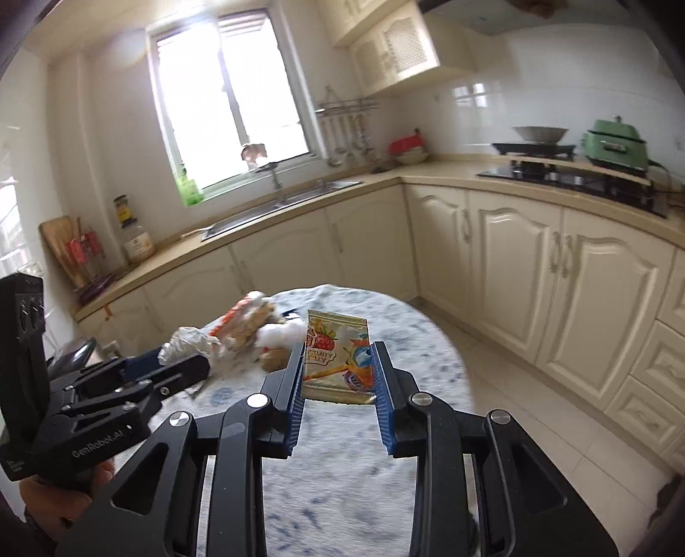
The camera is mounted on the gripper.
Q1. How much distance separates the camera from the colourful fruit snack wrapper near (x=337, y=358), in cm? Roughly is fine.
A1. Around 12 centimetres

Q2. How much distance separates the camera from point (x=263, y=288), in cm? Roughly is fine.
A2. Around 112 centimetres

Q3. How much distance separates the camera from the table near (x=342, y=484), in cm? Roughly is fine.
A3. Around 20 centimetres

Q4. How much distance separates the camera from the paper ball near (x=188, y=341), in cm? Roughly is fine.
A4. Around 16 centimetres

Q5. How much distance separates the camera from point (x=254, y=275), in cm? Roughly is fine.
A5. Around 108 centimetres

Q6. How much distance separates the camera from point (x=292, y=259), in cm? Roughly is fine.
A6. Around 113 centimetres

Q7. If you measured straight from the paper ball near (x=188, y=341) to the colourful fruit snack wrapper near (x=337, y=358) with a ruler, what would you get, in cm? Roughly is fine.
A7. Around 11 centimetres

